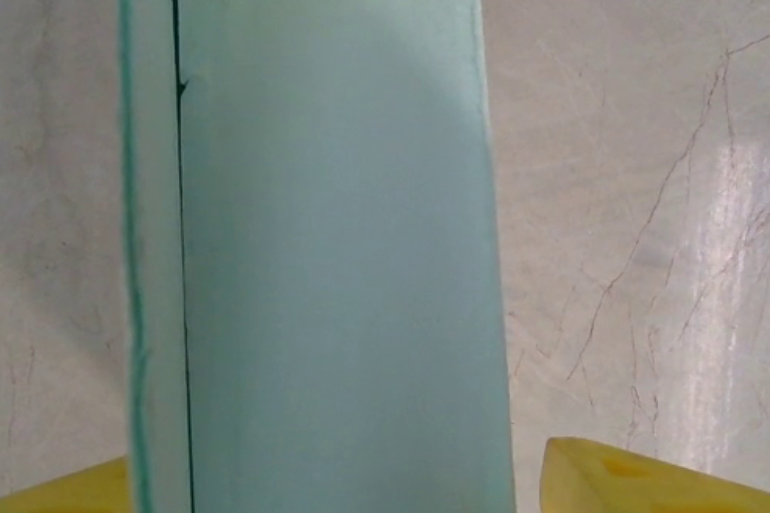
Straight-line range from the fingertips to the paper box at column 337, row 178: 0.048 metres.
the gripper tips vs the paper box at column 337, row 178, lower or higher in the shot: Lower.
